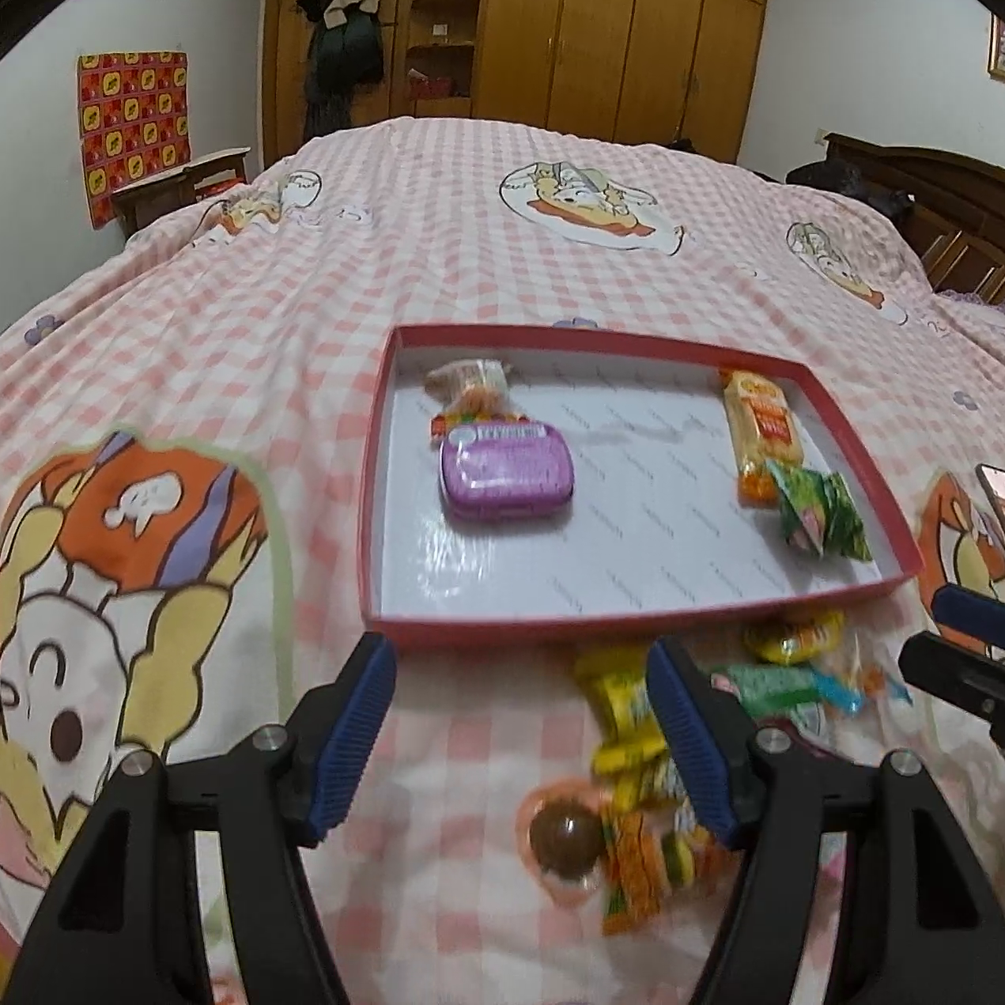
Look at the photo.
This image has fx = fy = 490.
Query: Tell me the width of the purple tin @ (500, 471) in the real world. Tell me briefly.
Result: Somewhere near 5.8 cm.
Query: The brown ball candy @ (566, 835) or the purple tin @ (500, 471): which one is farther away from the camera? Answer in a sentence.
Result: The purple tin is farther.
